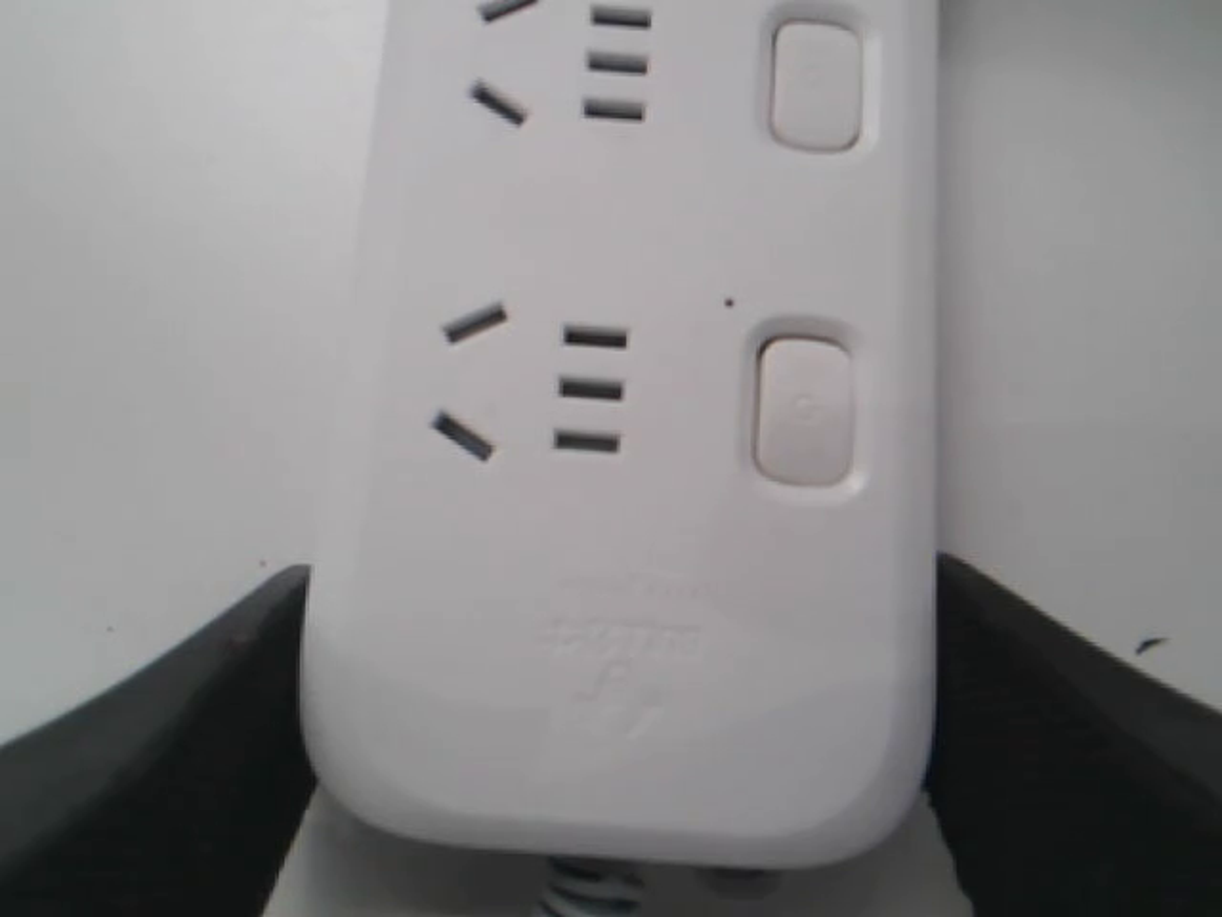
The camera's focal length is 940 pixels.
Query: From the middle of the image, which direction, right or left, should a sideways sweep go so that it reaches the border having never met the switches?
Result: left
Query: A scanner reads this picture one horizontal line at a time, beginning with the top line. Which of the switches or the power strip does it reach first?
Result: the switches
